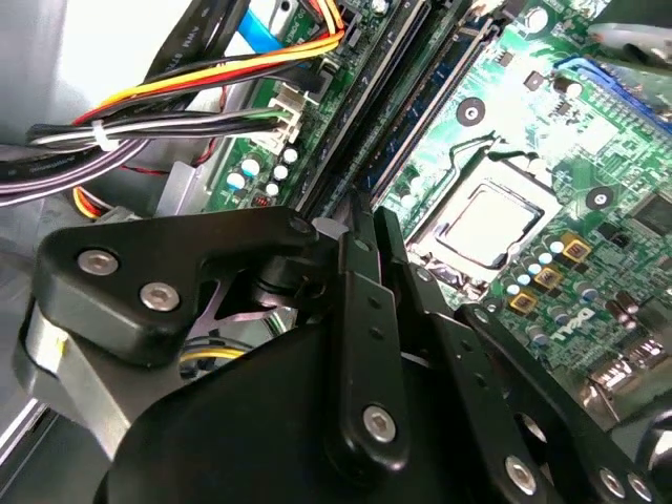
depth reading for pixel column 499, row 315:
9.0 inches.
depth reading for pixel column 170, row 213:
8.2 inches.
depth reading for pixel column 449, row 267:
8.2 inches.
